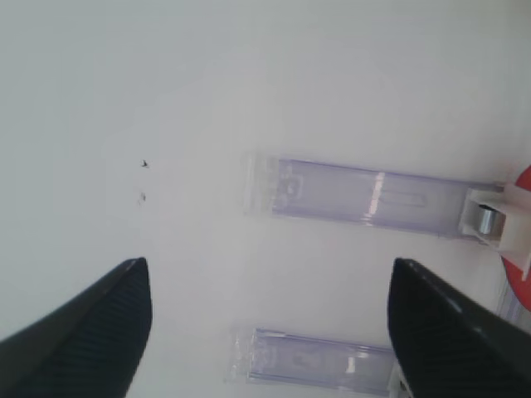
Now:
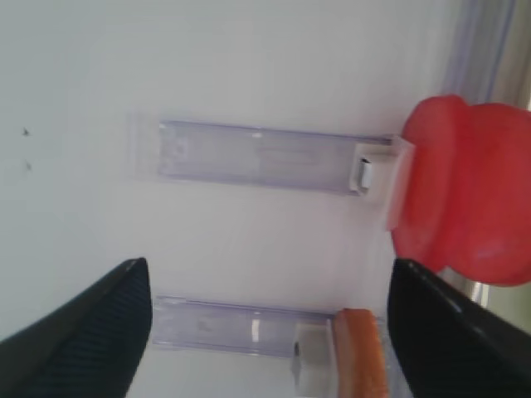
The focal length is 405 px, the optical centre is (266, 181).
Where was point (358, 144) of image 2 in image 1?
[472, 190]
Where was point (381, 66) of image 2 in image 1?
[497, 118]
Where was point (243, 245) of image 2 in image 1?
[346, 283]
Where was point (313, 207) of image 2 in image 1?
[419, 248]
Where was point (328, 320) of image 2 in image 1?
hidden
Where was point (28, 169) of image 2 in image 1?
[146, 201]
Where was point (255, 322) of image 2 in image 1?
[351, 359]
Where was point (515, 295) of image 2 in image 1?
out of view
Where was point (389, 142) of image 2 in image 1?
[502, 189]
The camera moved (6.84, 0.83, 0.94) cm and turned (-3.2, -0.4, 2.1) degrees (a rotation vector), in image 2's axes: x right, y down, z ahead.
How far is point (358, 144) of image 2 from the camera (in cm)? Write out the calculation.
In image 1: (472, 190)
Lens distortion: small
Without the rotation = (472, 190) rotated by (3.2, 0.4, -2.1) degrees = (476, 160)
Parallax in x = 476 − 358 = 118 px
Pixels from centre = 476 − 266 = 210 px
Depth = (focal length × move right − pixels from centre × move ahead) ÷ parallax = (405 × 6.84 − 210 × 0.94) ÷ 118 = (2770.2 − 197.4) ÷ 118 = 2572.8 ÷ 118 = 21.8 cm
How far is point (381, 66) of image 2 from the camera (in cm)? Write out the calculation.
In image 1: (497, 118)
Lens distortion: small
Without the rotation = (497, 118) rotated by (3.2, 0.4, -2.1) degrees = (500, 86)
Parallax in x = 500 − 381 = 119 px
Pixels from centre = 500 − 266 = 234 px
Depth = (focal length × move right − pixels from centre × move ahead) ÷ parallax = (405 × 6.84 − 234 × 0.94) ÷ 119 = (2770.2 − 219.96) ÷ 119 = 2550.24 ÷ 119 = 21.4 cm
